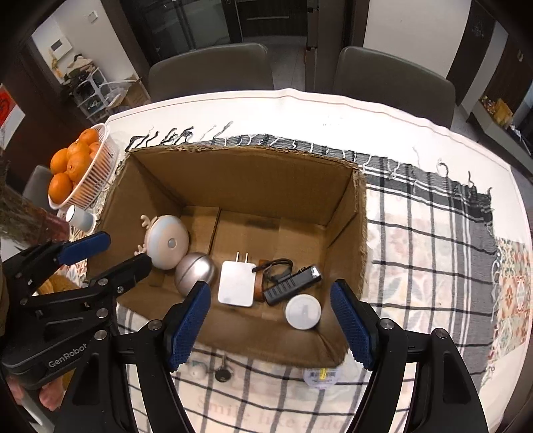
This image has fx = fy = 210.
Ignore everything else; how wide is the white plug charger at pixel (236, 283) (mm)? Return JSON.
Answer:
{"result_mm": 44}
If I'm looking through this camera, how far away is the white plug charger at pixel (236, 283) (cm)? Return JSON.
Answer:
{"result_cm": 24.5}
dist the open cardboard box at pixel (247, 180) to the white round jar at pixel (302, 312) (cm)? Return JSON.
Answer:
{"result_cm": 15.1}
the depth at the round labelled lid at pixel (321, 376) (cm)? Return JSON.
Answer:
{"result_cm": 20.5}
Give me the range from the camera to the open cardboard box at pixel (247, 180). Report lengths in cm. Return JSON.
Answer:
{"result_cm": 20.3}
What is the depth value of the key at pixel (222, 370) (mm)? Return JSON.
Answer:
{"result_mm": 228}
